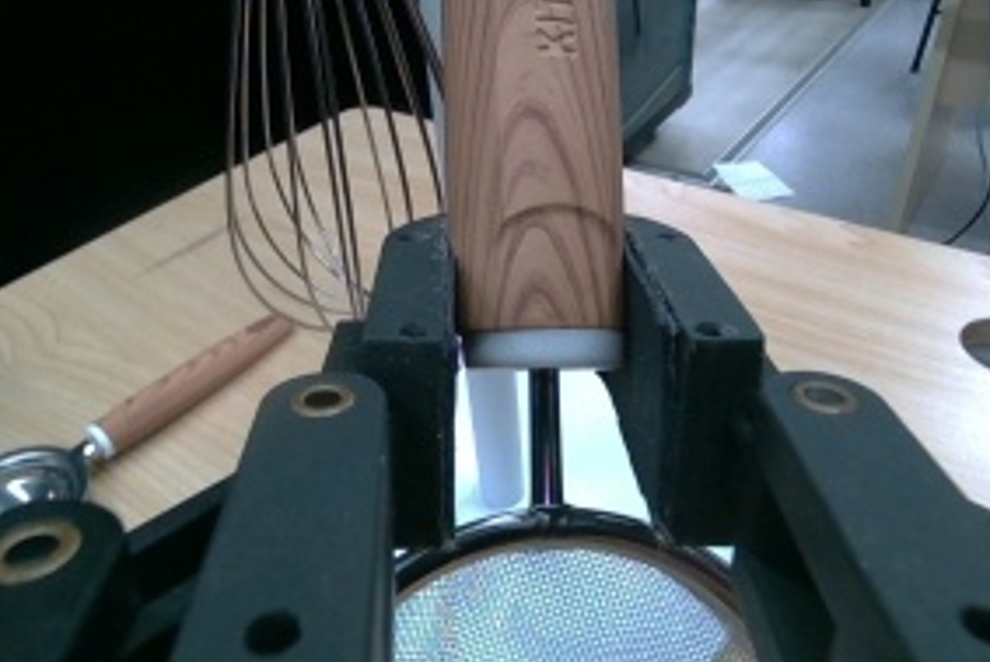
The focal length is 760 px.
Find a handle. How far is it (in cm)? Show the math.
Position in the image: (529, 103)
Edges: (444, 104), (615, 102)
Span in pixels = sqrt((615 - 444)**2 + (104 - 102)**2) = 171 px
Real span ~ 2.2 cm
Depth = focal length * real span / span in pixels = 760 * 2.2 / 171 = 9.8 cm
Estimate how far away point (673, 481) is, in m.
0.079
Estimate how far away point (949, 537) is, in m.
0.055
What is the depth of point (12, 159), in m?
1.087
